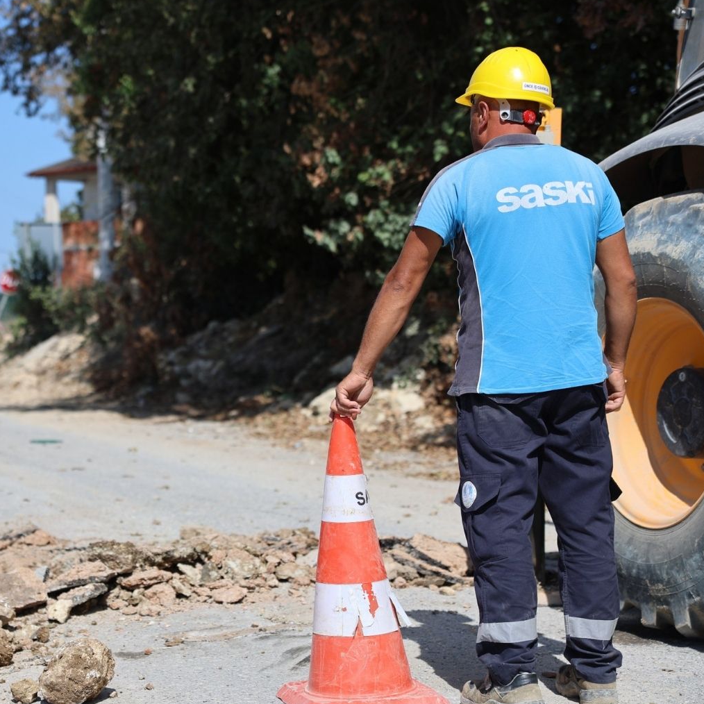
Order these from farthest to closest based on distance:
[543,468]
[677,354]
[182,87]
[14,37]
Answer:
[14,37], [182,87], [677,354], [543,468]

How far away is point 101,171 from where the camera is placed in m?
26.4

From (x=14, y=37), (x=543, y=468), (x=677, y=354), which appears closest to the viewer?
(x=543, y=468)

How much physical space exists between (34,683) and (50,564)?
1.63m

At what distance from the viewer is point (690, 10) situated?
15.5 feet

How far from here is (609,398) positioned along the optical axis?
11.7 ft

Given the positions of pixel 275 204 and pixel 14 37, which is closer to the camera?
pixel 275 204

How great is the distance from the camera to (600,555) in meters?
3.34

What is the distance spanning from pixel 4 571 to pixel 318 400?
28.0 feet

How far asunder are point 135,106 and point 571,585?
1268 centimetres

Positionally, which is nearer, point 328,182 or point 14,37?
point 328,182

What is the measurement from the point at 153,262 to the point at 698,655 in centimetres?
1638

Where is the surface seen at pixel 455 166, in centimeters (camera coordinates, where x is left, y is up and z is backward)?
(-33, 60, -335)

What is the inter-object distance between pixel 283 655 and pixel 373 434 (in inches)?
309

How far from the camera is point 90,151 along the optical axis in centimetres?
1746

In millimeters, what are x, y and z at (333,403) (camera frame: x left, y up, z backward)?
(62, -173, -3478)

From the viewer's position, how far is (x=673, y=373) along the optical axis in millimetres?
3980

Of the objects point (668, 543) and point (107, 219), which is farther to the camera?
point (107, 219)

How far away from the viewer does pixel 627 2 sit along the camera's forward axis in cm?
951

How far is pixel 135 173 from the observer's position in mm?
15591

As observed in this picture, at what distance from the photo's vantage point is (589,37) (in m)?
9.94

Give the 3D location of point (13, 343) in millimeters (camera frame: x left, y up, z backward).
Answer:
(8862, 227, -27177)

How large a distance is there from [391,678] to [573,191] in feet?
5.49
